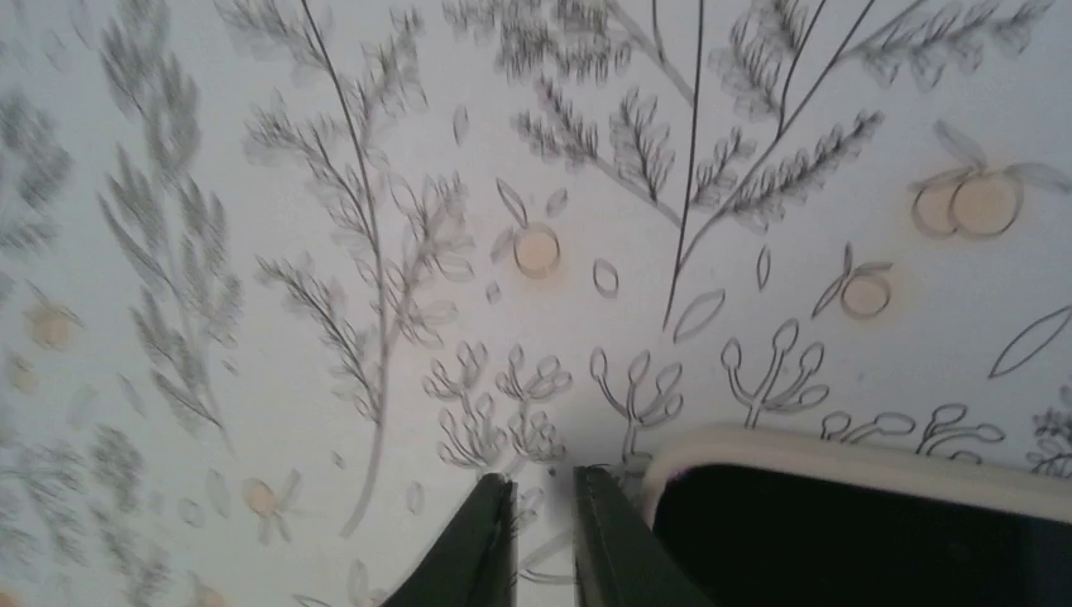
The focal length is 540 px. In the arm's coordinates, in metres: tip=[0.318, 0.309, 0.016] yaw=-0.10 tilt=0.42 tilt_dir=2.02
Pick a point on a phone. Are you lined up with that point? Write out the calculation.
Phone: pixel (798, 521)
Where the gripper would land: (561, 480)
Offset right in the picture ~ 0.040 m
Offset up in the picture ~ 0.002 m
Picture right, in the arm's axes = (cos(yaw), sin(yaw)) = (cos(-0.10), sin(-0.10)) = (0.995, -0.100)
Picture up, in the arm's axes = (-sin(yaw), cos(yaw)) = (0.100, 0.995)
Move = offset right * picture right + offset up * picture up = 0.040 * (0.995, -0.100) + 0.002 * (0.100, 0.995) = (0.040, -0.002) m
Goal = tip + move = (0.318, 0.309) + (0.040, -0.002) = (0.358, 0.307) m
Distance to move = sqrt(0.040**2 + (-0.002)**2) = 0.040 m
Lined up (within 0.02 m)? 0.040 >= 0.02, so no
